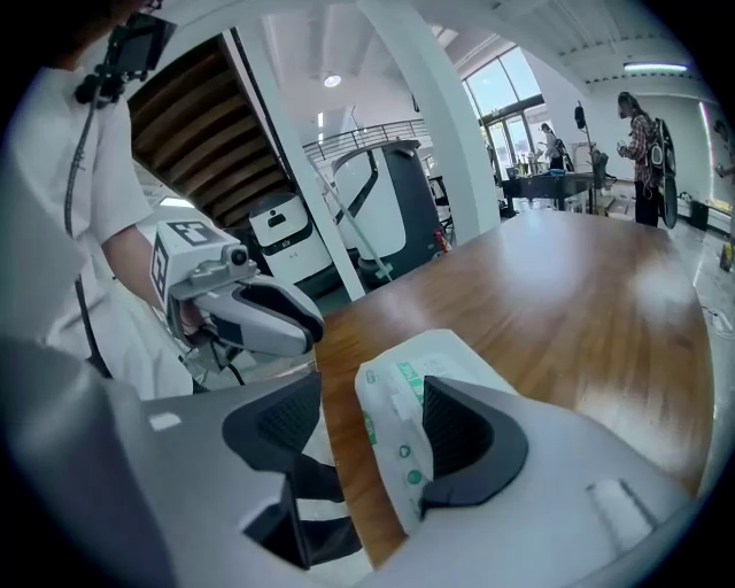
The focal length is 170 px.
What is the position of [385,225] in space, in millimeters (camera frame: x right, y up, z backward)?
(116, 487, -1222)

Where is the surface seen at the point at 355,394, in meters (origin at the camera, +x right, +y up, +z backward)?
(-0.018, -0.133, -0.207)

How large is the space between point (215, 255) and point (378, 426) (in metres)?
0.21

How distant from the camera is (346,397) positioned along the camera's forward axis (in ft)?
0.68

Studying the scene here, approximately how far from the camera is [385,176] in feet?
3.58

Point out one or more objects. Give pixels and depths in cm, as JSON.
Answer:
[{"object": "pack", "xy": [397, 397], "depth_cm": 13.0}]

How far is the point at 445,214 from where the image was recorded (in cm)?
246.4

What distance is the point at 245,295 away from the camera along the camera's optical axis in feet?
0.49

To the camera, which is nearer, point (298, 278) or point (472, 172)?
point (472, 172)

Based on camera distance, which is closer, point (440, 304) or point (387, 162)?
point (440, 304)

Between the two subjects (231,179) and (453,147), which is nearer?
(453,147)

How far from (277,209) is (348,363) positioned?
1.61 meters

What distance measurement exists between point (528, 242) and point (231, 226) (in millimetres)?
3140

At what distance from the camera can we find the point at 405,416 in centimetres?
11.4

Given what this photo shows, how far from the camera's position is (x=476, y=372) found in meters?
0.13

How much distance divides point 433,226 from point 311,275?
46.87 inches

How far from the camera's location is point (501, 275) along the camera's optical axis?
0.983 feet

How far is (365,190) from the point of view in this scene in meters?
1.13
